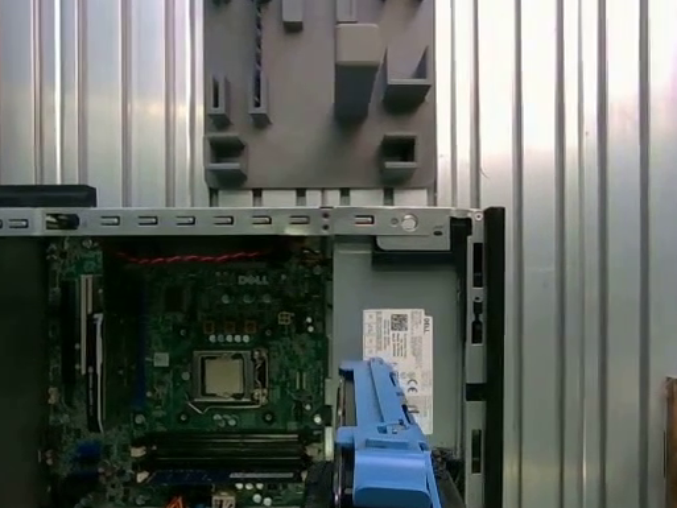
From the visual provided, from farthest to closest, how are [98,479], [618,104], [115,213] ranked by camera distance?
[618,104]
[98,479]
[115,213]

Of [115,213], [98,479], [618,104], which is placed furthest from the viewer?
[618,104]

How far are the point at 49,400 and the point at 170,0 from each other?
37.2cm

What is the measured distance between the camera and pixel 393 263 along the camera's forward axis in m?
0.318

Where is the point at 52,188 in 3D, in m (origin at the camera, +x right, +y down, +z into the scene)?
(-0.182, -0.042, 0.335)

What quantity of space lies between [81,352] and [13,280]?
83mm

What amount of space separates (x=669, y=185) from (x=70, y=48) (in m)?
0.562

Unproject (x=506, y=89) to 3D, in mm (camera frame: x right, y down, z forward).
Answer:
(153, -151, 480)

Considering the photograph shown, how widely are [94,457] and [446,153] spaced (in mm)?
414

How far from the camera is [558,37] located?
0.482 metres

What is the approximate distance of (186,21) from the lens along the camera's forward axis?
0.480 meters

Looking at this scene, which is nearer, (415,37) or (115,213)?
(115,213)

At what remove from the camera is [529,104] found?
0.480 meters

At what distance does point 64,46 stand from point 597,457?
616mm

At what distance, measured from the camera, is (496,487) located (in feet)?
0.986

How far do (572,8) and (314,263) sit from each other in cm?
33.3

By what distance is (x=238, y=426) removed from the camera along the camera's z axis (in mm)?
452

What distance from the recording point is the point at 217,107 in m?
0.452

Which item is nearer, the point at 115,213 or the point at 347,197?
the point at 115,213

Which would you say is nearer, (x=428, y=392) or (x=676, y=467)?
(x=428, y=392)

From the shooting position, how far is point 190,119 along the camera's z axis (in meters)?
0.478

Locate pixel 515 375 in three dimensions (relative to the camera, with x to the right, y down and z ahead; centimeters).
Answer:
(16.3, 11.2, 47.2)

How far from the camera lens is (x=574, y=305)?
474 mm
